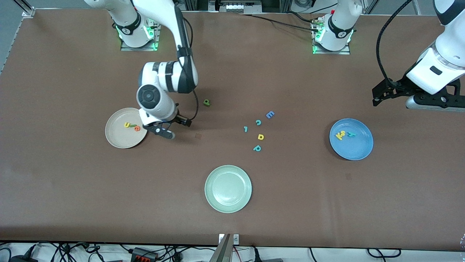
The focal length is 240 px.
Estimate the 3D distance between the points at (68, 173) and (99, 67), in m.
0.547
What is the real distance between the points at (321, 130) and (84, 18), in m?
1.408
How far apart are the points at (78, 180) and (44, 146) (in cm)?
24.5
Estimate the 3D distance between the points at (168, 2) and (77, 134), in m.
0.789
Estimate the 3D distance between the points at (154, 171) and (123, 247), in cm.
32.1
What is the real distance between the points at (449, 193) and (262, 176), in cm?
80.6
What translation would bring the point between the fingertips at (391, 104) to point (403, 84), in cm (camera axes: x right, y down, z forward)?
-3.8, -3.5, -10.0
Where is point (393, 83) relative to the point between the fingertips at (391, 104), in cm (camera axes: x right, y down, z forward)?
-5.4, -3.9, -9.1
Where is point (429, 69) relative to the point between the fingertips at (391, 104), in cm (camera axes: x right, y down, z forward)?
-5.9, -4.6, -20.1
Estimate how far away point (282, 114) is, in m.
1.145
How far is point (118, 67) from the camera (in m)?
1.232
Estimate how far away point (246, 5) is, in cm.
222.3
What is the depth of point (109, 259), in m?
0.950
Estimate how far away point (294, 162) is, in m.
1.066
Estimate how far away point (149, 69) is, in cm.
72.9
